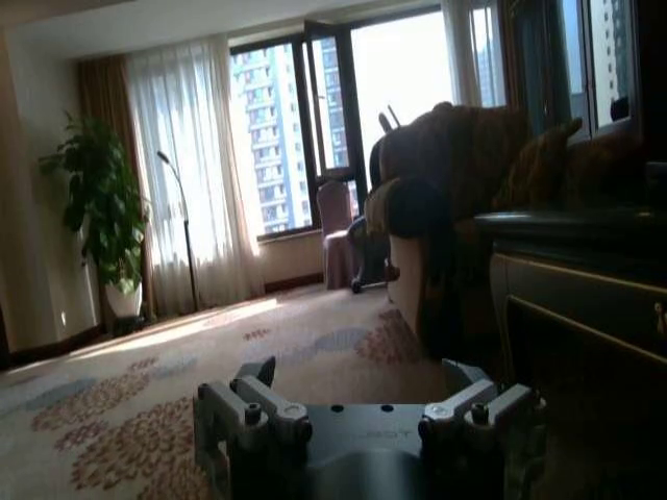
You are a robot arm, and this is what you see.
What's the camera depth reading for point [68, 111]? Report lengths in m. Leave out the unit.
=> 3.55
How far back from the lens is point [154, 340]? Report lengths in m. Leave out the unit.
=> 2.97
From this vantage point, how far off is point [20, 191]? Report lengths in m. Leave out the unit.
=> 3.01
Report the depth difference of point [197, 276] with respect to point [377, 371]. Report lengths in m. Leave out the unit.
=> 2.44
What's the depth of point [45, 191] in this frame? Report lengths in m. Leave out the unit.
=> 3.17
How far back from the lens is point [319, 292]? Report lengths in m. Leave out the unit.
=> 3.57
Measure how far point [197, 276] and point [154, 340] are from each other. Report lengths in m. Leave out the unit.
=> 1.13
